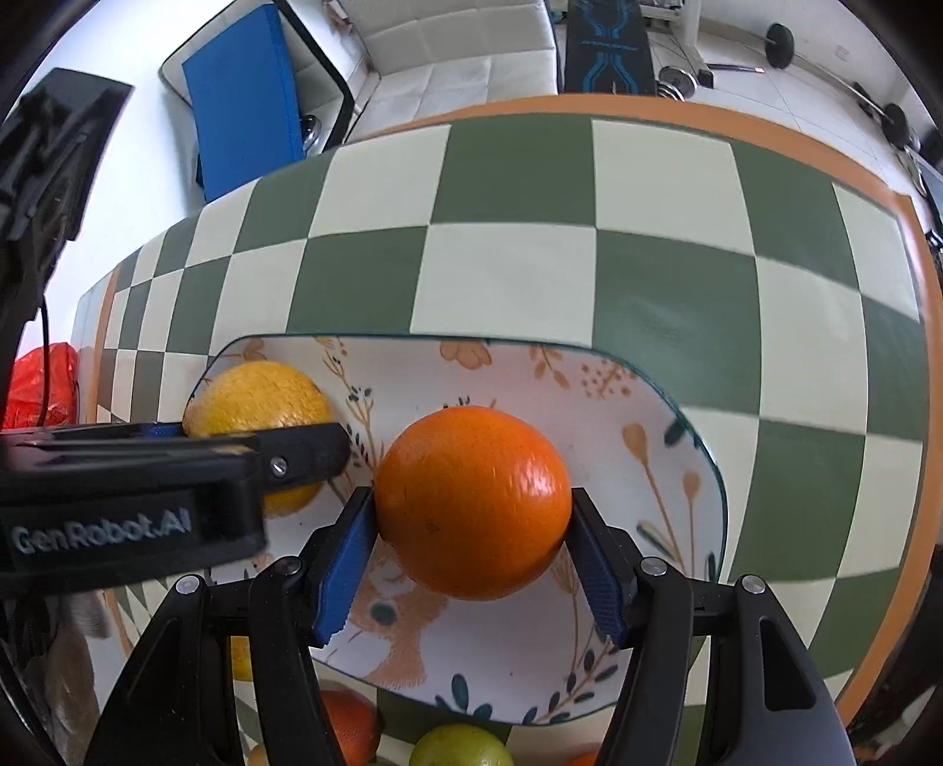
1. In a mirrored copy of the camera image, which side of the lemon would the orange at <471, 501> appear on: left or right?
Left
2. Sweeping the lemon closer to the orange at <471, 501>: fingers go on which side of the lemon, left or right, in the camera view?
Left
